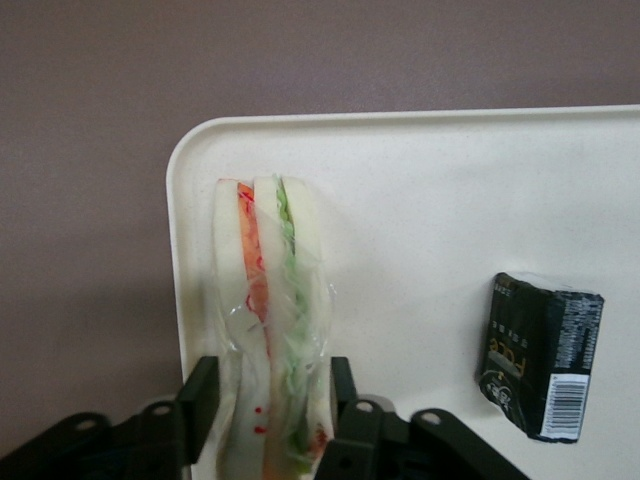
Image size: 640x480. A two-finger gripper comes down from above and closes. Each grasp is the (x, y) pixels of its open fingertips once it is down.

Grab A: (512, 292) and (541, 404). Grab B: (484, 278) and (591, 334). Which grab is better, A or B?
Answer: B

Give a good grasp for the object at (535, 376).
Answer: [[468, 282], [607, 283]]

